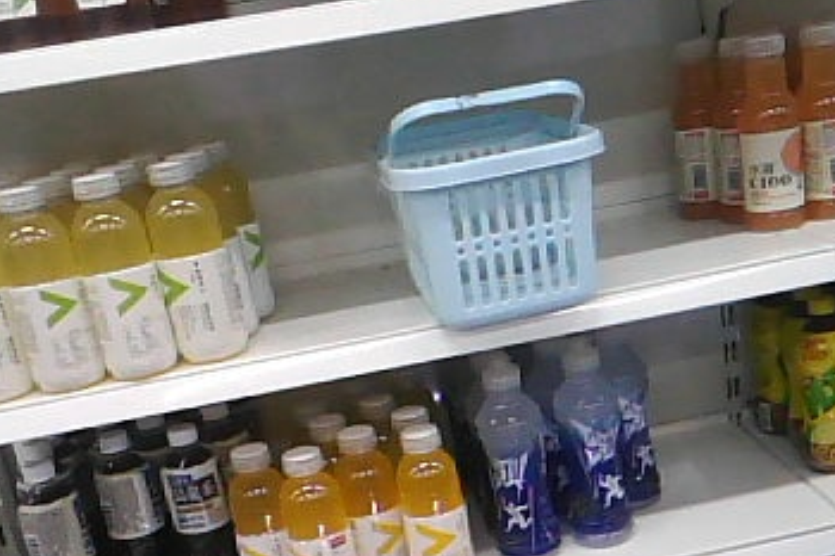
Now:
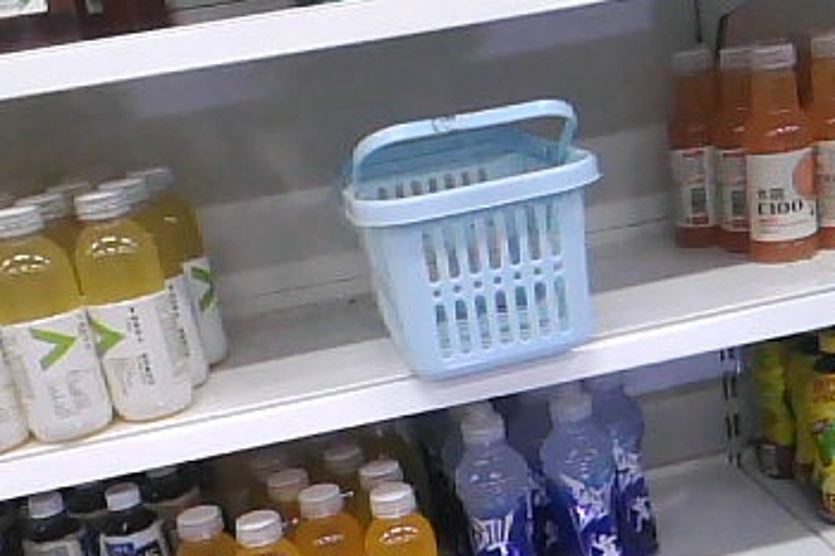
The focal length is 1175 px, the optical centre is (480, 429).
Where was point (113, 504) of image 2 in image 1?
[174, 441]
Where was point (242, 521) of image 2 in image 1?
[287, 454]
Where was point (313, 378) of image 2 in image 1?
[352, 328]
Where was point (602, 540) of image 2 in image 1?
[608, 480]
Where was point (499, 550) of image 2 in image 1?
[515, 486]
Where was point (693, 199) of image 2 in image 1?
[694, 175]
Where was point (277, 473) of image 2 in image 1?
[318, 417]
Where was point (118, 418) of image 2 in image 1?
[182, 360]
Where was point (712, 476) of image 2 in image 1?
[713, 432]
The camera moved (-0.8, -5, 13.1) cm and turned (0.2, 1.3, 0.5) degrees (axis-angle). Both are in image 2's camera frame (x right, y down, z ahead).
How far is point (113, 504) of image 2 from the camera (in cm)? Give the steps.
Match in image 1: (174, 441)
Lens distortion: small
Without the rotation = (174, 441) rotated by (-0.2, -1.3, -0.5) degrees = (145, 448)
Disparity in y = 448 - 504 = -56 px
Pixels from centre = 448 - 429 = 19 px
Depth = (focal length * move down - pixels from centre * move ahead) / disparity = (1175 * (-5) - 19 * 13.1) / (-56) = (-5875 - 248.9) / (-56) = -6123.9 / (-56) = 109.4 cm
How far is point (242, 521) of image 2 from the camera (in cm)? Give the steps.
Match in image 1: (287, 454)
Lens distortion: small
Without the rotation = (287, 454) rotated by (-0.2, -1.3, -0.5) degrees = (260, 460)
Disparity in y = 460 - 521 = -61 px
Pixels from centre = 460 - 429 = 31 px
Depth = (focal length * move down - pixels from centre * move ahead) / disparity = (1175 * (-5) - 31 * 13.1) / (-61) = (-5875 - 406.1) / (-61) = -6281.1 / (-61) = 103.0 cm
